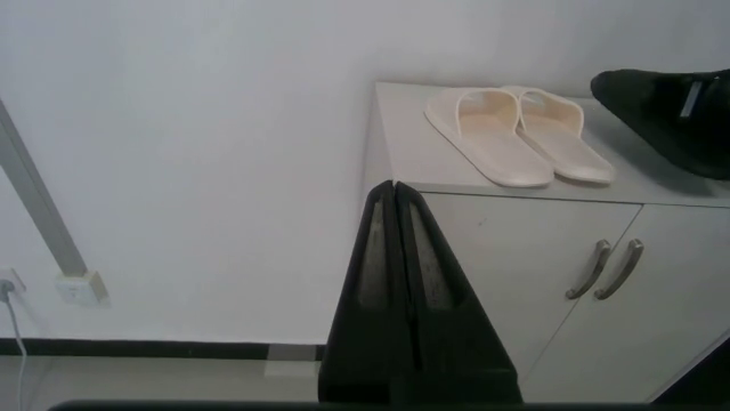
From where this photo was taken, how far away is the spot at pixel (683, 204), in inches? Just the number.
Answer: 12.8
Is it the spot at pixel (667, 306) or the spot at pixel (418, 134) that's farther from the camera?
Answer: spot at pixel (667, 306)
Distance to the spot at pixel (97, 95) exceeds distance to the spot at pixel (502, 170) by how much, in inches? Just the number.
Answer: 6.9
Compute the depth of the spot at pixel (106, 204) in camera coordinates. Report lengths in inches. Just the number.
Answer: 21.9
Estimate how far from the lens the spot at pixel (14, 222) is. Report lengths in inches. Just the number.
Answer: 22.2
